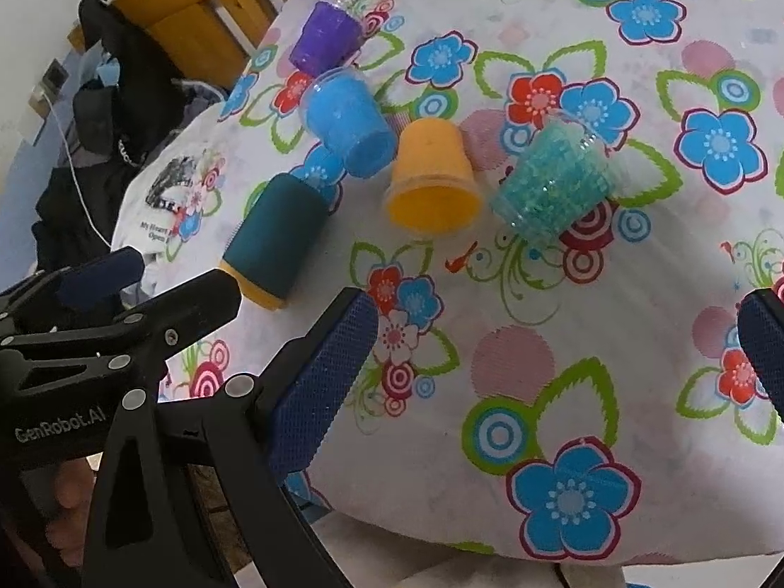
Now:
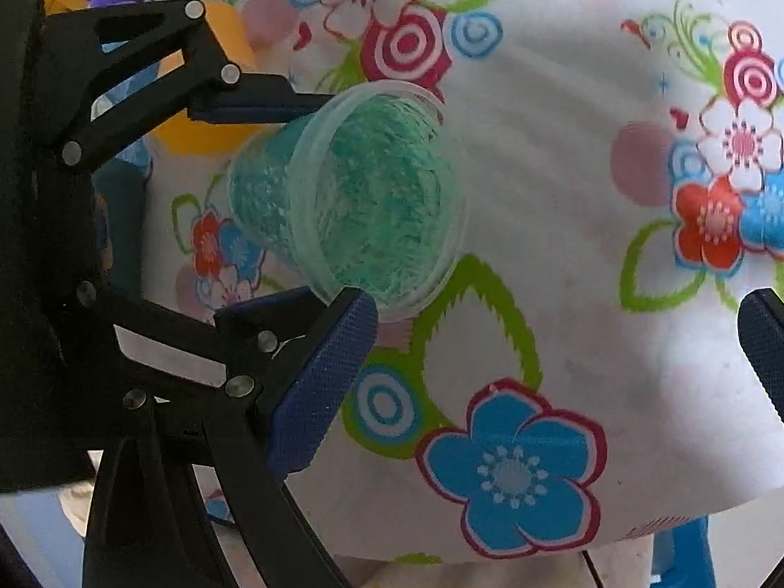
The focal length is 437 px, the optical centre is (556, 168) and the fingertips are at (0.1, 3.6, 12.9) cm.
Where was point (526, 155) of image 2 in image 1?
[646, 308]
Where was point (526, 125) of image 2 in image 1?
[650, 290]
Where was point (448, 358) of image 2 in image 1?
[560, 416]
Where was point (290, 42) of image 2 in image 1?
[496, 176]
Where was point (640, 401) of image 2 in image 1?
[671, 469]
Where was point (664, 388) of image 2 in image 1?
[687, 464]
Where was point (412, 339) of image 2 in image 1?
[538, 398]
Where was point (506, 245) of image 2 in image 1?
[619, 357]
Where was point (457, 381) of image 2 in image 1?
[560, 431]
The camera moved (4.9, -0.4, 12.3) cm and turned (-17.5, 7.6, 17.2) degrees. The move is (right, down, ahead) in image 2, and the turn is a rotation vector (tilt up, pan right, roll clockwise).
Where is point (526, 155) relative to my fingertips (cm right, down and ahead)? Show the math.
Same point in image 1: (646, 308)
Lens distortion: too large to triangulate
Estimated depth ≈ 18.6 cm
Right of the camera = (x - centre x) * depth / focal length = (526 - 556) * 18.6 / 437 = -1.3 cm
Down from the camera = (y - centre y) * depth / focal length = (155 - 168) * 18.6 / 437 = -0.6 cm
Offset = (right, down, depth) - fingertips = (-1.3, -0.6, 18.6) - (0.1, 3.6, 12.9) = (-1.4, -4.2, 5.7) cm
Between the fingers? no
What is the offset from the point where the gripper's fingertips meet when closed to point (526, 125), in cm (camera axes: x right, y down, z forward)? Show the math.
Same point in image 1: (650, 290)
Lens distortion: too large to triangulate
Estimated depth ≈ 18.9 cm
Right of the camera = (x - centre x) * depth / focal length = (526 - 556) * 18.9 / 437 = -1.3 cm
Down from the camera = (y - centre y) * depth / focal length = (125 - 168) * 18.9 / 437 = -1.9 cm
Offset = (right, down, depth) - fingertips = (-1.3, -1.9, 18.9) - (0.1, 3.6, 12.9) = (-1.4, -5.5, 6.0) cm
Between the fingers? no
